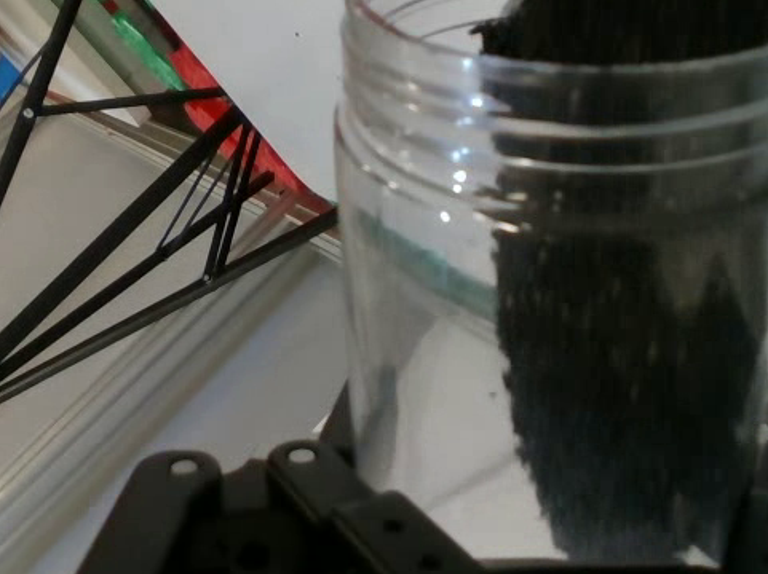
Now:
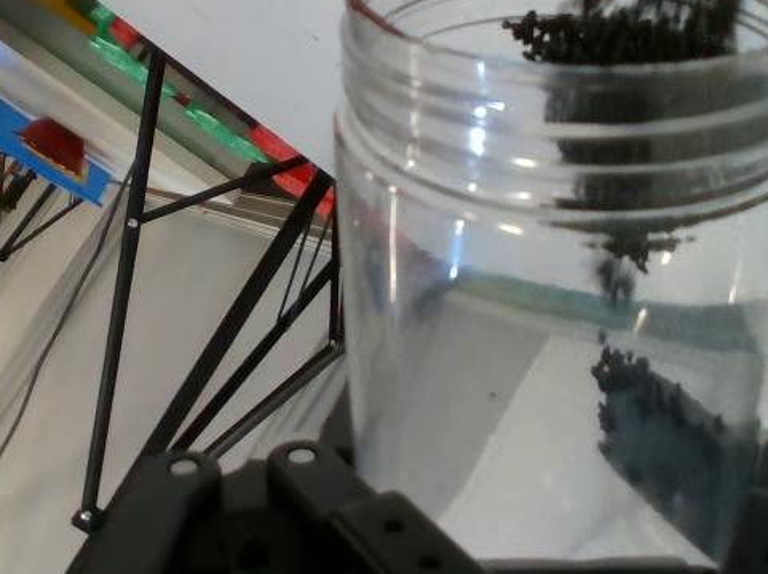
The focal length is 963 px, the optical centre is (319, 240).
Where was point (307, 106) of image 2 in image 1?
[232, 28]
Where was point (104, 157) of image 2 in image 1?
[17, 51]
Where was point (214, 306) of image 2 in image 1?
[97, 229]
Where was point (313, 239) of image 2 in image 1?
[208, 180]
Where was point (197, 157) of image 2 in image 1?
[112, 69]
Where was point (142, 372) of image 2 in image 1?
[9, 279]
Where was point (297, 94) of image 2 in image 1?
[225, 14]
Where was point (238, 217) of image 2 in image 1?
[139, 143]
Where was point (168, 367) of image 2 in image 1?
[36, 279]
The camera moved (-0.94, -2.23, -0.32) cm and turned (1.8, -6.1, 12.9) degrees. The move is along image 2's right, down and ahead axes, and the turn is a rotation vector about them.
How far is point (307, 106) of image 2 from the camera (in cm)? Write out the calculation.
Match in image 1: (232, 28)
Lens distortion: small
Corrected for the turn = (232, 28) rotated by (-1.8, 6.1, -12.9) degrees = (293, 74)
Shift in y = 74 - 106 = -32 px
Pixels from centre = 74 - 240 = -166 px
Depth = (focal length × move down - pixels from centre × move ahead) / shift = (963 × (-2.23) - (-166) × (-0.32)) / (-32) = (-2147.49 - 53.12) / (-32) = -2200.61 / (-32) = 68.8 cm
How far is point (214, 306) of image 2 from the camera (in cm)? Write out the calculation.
Match in image 1: (97, 229)
Lens distortion: small
Corrected for the turn = (97, 229) rotated by (-1.8, 6.1, -12.9) degrees = (208, 297)
Shift in y = 297 - 306 = -9 px, too small to triangulate
Depth by eye ≈ 192.6 cm
